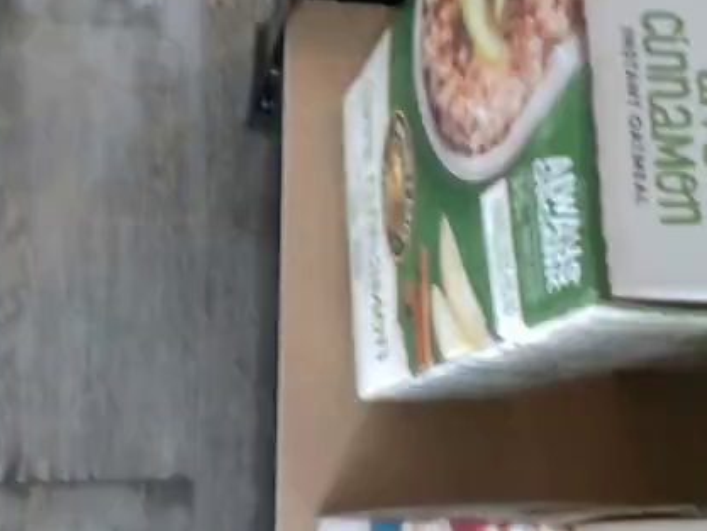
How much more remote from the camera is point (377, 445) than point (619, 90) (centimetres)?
17.6 cm

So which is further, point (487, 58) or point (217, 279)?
Point (217, 279)

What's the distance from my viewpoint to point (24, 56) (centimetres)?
49.2 cm

